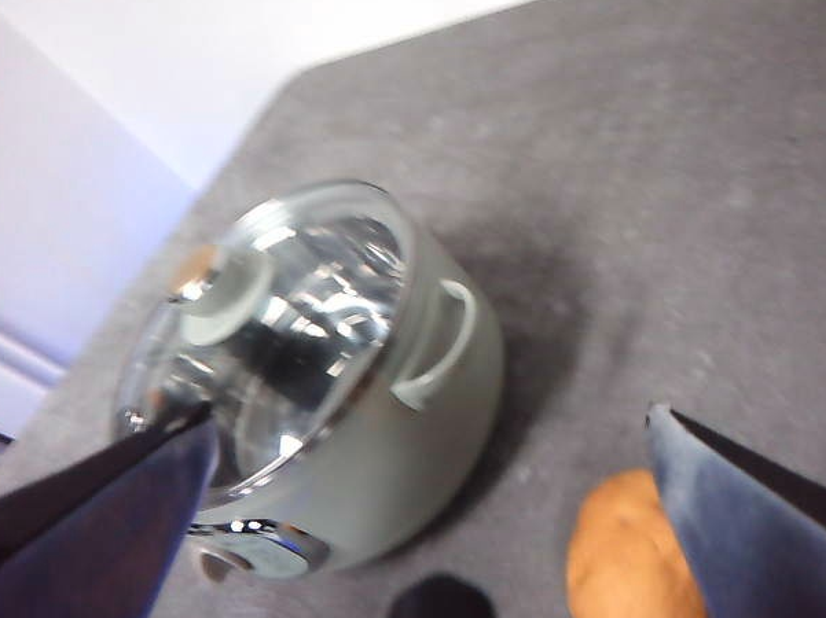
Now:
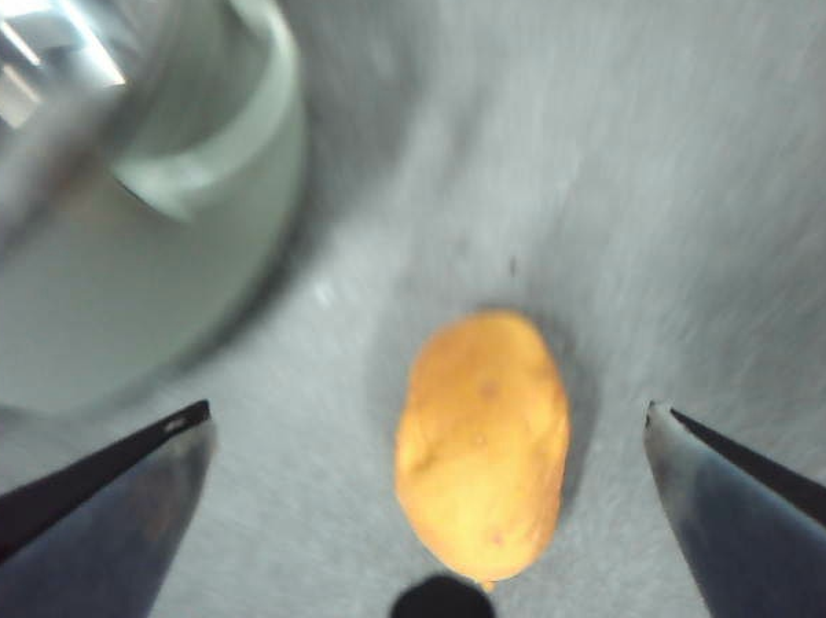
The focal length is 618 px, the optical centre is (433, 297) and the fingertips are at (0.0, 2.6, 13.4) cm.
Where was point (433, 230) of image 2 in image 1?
[601, 420]
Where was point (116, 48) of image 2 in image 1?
[385, 318]
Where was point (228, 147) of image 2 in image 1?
[444, 362]
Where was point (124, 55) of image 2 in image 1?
[389, 321]
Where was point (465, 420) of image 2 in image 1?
[607, 542]
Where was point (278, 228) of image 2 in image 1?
[487, 424]
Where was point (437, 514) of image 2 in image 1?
[594, 616]
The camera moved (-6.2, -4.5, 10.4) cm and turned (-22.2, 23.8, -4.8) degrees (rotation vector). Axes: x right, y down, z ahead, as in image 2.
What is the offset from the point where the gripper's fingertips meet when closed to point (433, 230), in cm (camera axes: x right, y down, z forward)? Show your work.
Match in image 1: (601, 420)
Lens distortion: small
Without the rotation = (601, 420) rotated by (22.2, -23.8, 4.8) degrees = (336, 177)
Disparity in x = 336 - 433 = -97 px
Pixels from centre = 336 - 433 = -97 px
Depth = (focal length * move right - pixels from centre * move ahead) / disparity = (618 * (-6.2) - (-97) * 10.4) / (-97) = (-3831.6 - (-1008.8)) / (-97) = -2822.8 / (-97) = 29.1 cm
Right of the camera = (x - centre x) * depth / focal length = (433 - 433) * 29.1 / 618 = 0.0 cm
Down from the camera = (y - centre y) * depth / focal length = (230 - 297) * 29.1 / 618 = -3.2 cm
Offset = (right, down, depth) - fingertips = (0.0, -3.2, 29.1) - (0.0, 2.6, 13.4) = (0.0, -5.8, 15.7) cm
Between the fingers? no
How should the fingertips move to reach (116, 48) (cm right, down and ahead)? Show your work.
Match in image 1: (385, 318)
Lens distortion: small, but the point shifts too little to triangulate reliably
Depth by eye ≈ 17.0 cm
Right of the camera = (x - centre x) * depth / focal length = (116 - 433) * 17.0 / 618 = -8.7 cm
Down from the camera = (y - centre y) * depth / focal length = (48 - 297) * 17.0 / 618 = -6.8 cm
Offset = (right, down, depth) - fingertips = (-8.7, -6.8, 17.0) - (0.0, 2.6, 13.4) = (-8.7, -9.4, 3.6) cm
Between the fingers? no
